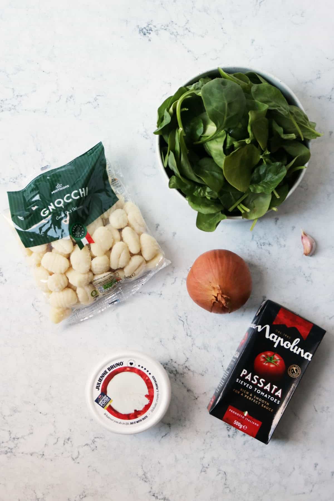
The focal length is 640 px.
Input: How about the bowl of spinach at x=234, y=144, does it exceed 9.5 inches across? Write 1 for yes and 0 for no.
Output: 0
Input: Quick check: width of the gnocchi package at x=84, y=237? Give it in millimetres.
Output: About 156 millimetres.
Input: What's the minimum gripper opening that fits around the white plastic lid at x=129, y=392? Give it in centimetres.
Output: About 10.4 centimetres.
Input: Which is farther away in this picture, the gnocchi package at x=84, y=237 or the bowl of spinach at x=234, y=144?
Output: The gnocchi package.
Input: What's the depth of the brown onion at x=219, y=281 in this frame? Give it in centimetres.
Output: About 77.8 centimetres.
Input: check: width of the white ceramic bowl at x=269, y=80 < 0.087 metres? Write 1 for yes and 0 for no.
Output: 0
